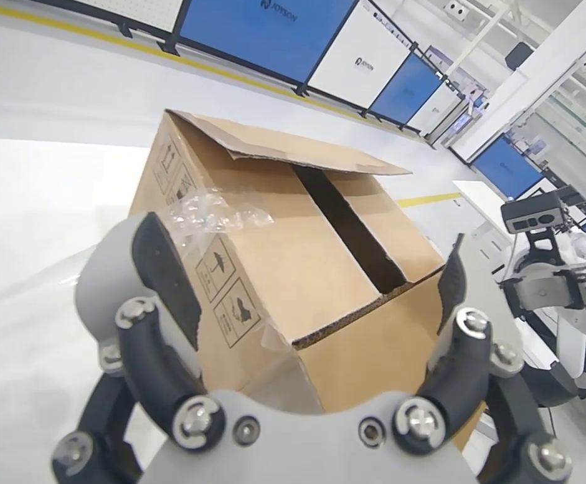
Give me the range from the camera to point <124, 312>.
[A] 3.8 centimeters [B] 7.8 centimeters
B
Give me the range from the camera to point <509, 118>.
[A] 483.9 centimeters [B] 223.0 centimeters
A
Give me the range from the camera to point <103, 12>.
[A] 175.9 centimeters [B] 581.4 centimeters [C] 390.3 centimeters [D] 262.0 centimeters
A
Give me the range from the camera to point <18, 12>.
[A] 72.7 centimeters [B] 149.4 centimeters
B
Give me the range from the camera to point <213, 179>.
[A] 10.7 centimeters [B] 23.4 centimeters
B
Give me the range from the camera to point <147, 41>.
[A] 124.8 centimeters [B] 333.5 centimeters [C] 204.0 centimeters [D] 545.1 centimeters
C
